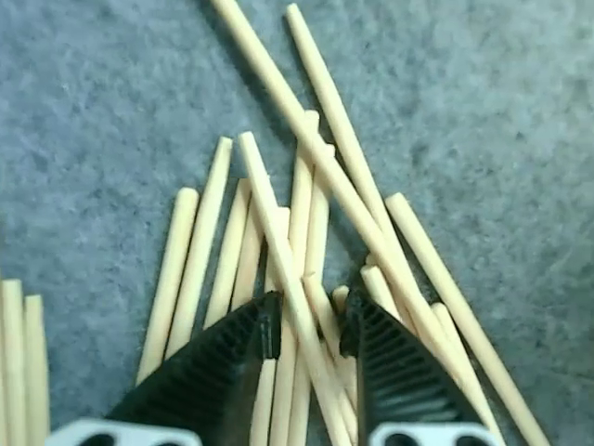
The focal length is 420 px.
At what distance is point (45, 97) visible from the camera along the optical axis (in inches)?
4.58

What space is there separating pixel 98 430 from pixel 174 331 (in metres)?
0.05

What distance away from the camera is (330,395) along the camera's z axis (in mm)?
121

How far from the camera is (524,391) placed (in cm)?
13.5

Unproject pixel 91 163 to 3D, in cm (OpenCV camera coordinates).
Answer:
(-6.1, -1.7, 11.9)

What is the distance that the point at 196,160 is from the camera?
0.394 feet

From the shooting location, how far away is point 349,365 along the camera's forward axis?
0.12m

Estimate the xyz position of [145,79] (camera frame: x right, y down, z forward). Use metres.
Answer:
(-0.045, -0.040, 0.117)

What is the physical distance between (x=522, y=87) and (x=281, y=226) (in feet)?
0.27

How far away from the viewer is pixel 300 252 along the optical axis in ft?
0.39

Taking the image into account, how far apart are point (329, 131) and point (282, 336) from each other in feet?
0.20

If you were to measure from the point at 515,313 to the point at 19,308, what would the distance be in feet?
0.49

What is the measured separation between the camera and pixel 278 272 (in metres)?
0.12

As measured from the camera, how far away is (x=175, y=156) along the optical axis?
12.0 centimetres

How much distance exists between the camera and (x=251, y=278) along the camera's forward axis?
0.400 feet

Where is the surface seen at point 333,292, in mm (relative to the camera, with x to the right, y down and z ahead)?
(8, 21, 127)

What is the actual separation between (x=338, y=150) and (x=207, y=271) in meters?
0.05

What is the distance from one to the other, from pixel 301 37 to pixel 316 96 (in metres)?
0.02
